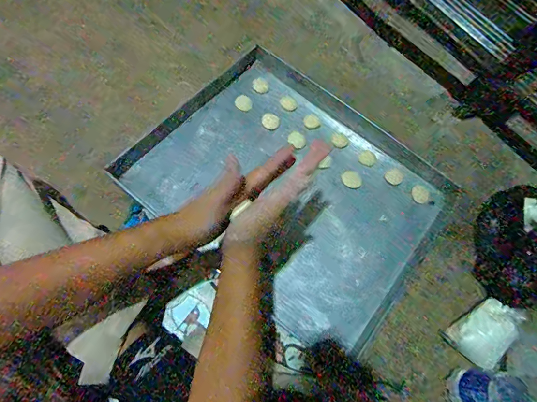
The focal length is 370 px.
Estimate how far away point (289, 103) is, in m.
0.779
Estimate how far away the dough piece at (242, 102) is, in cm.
77.3
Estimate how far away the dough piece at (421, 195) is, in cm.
72.0
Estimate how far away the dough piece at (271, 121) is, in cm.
76.6
